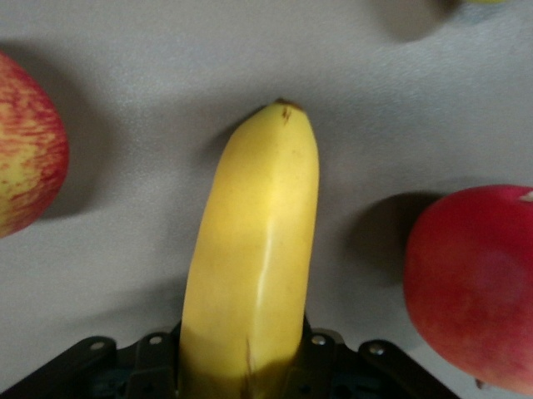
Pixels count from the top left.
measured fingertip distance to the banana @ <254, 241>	8.0 cm
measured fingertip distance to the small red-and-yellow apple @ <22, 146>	12.3 cm
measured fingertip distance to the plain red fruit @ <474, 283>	10.5 cm
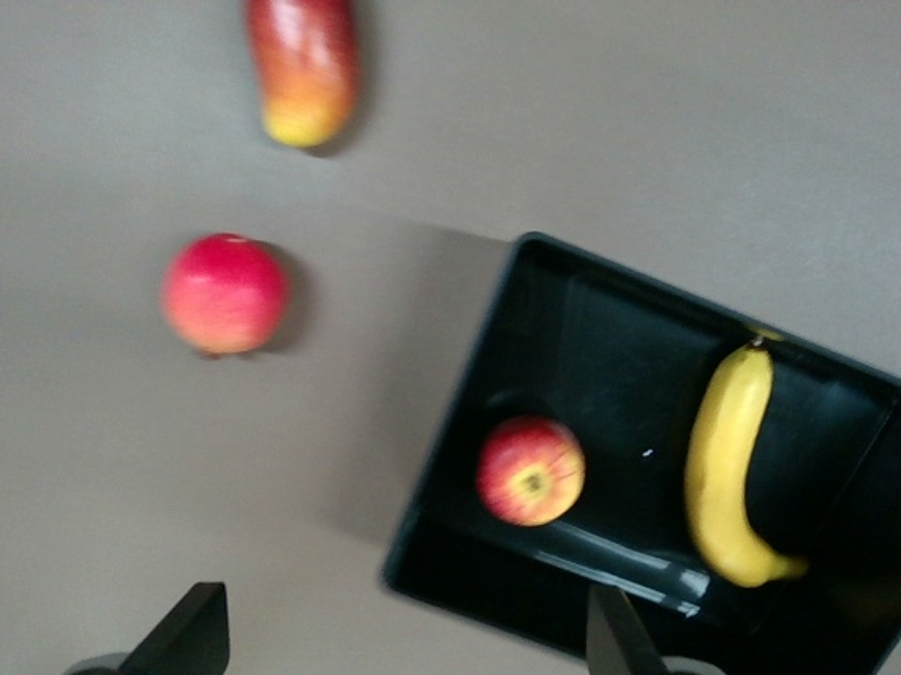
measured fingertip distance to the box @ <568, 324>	31.4 cm
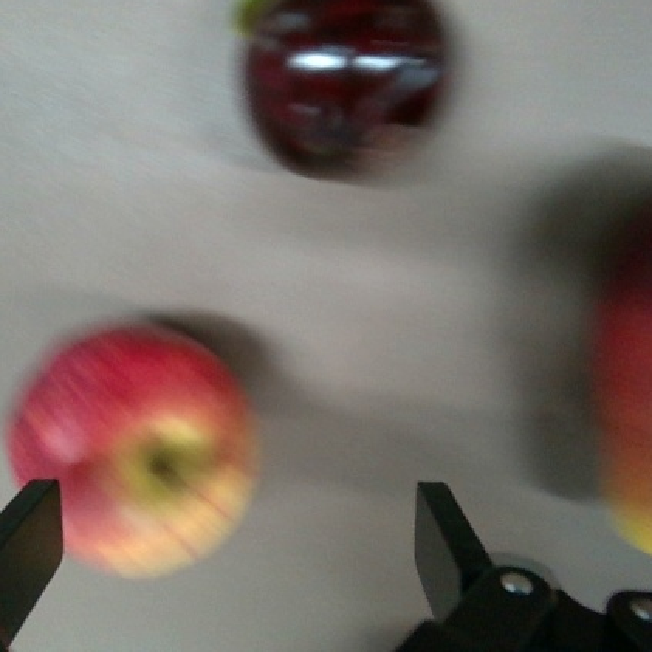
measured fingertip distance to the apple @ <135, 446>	3.7 cm
